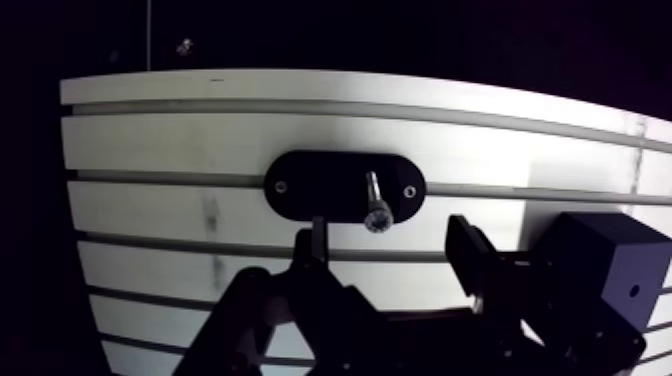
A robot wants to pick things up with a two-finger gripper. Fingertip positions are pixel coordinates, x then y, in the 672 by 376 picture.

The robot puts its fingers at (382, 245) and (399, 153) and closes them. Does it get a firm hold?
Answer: Yes

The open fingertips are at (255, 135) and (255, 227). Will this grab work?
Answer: No

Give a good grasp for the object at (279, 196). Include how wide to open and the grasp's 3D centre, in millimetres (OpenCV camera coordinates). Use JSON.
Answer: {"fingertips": [[352, 246], [361, 145]], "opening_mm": 62, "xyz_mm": [21, 3, 228]}

